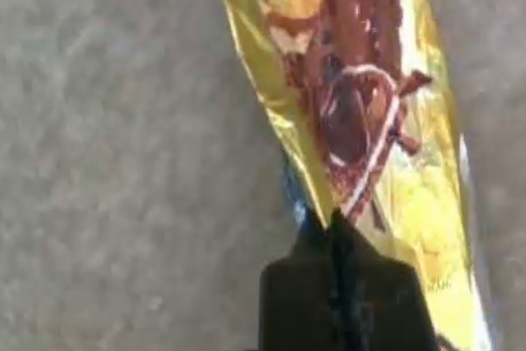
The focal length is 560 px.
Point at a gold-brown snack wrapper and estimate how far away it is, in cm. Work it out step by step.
Position in the image: (327, 5)
Endpoints: (277, 134), (454, 102)
Size in pixels = sqrt((454 - 277)**2 + (134 - 102)**2) = 180 px
Real size ~ 4.7 cm
Distance from the camera = focal length * real size / size in pixels = 560 * 4.7 / 180 = 14.6 cm
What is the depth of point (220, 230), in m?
0.158
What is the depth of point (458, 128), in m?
0.144
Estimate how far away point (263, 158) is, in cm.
16.6
